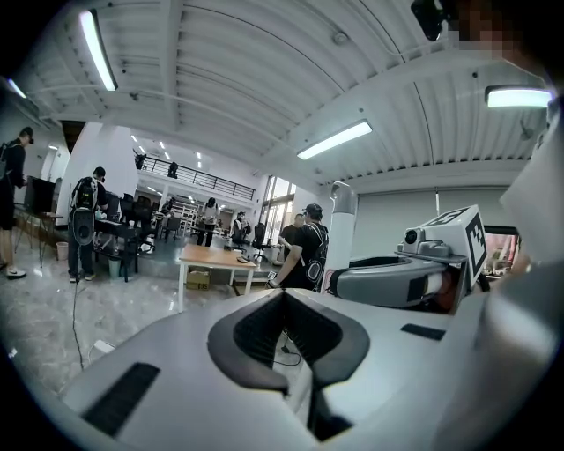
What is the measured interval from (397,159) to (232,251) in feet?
11.476

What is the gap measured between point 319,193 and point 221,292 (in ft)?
11.646

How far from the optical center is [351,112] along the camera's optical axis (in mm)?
1263

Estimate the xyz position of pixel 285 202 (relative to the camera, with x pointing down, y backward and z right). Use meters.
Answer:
(-0.896, -5.497, 0.206)

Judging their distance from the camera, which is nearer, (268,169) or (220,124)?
(220,124)

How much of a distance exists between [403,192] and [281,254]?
11.797 feet

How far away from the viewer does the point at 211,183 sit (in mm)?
6429

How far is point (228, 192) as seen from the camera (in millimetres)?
6860

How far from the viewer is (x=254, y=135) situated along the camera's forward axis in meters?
2.126

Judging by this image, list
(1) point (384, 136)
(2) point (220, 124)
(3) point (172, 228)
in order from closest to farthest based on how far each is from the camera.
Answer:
1. (1) point (384, 136)
2. (2) point (220, 124)
3. (3) point (172, 228)

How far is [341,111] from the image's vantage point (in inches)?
50.90

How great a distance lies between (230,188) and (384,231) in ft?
22.871

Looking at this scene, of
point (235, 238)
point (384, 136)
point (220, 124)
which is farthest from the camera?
point (235, 238)

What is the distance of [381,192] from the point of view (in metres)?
2.568

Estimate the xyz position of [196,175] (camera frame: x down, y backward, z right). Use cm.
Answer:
(-247.6, -600.1, -433.5)

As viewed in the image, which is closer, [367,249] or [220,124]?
[220,124]

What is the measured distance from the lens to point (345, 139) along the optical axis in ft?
4.551

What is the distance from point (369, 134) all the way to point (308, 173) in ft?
5.939

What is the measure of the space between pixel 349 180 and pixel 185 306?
4.081 m

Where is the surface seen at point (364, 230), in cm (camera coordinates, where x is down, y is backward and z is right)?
(15.5, -275.0, 190.2)

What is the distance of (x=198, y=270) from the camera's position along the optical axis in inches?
83.96

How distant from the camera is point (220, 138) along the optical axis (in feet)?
7.341

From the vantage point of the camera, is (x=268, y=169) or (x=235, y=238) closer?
(x=268, y=169)
